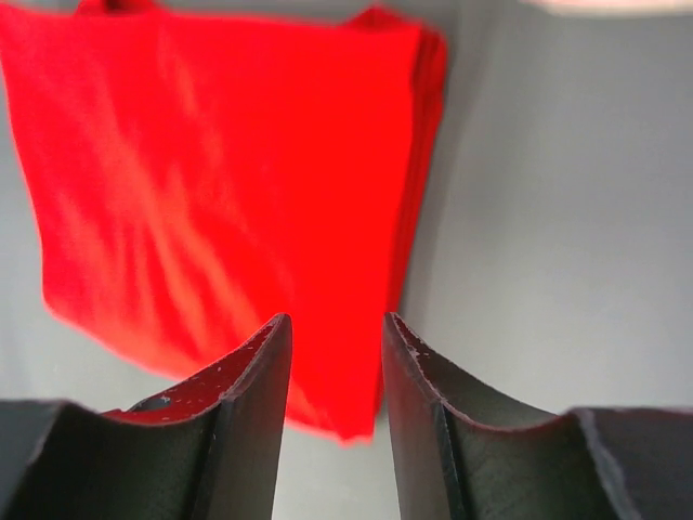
**Question:** Could you work out how far sideways the hand needs to shift to line up with the red t-shirt at pixel (216, 173)? Use cm. Just the number. Use signs: + is right.
**Answer:** -6.1

**Question:** What forward advance puts the fingertips level with the red t-shirt at pixel (216, 173)? Use cm. Just the number.
**Answer:** 9.0

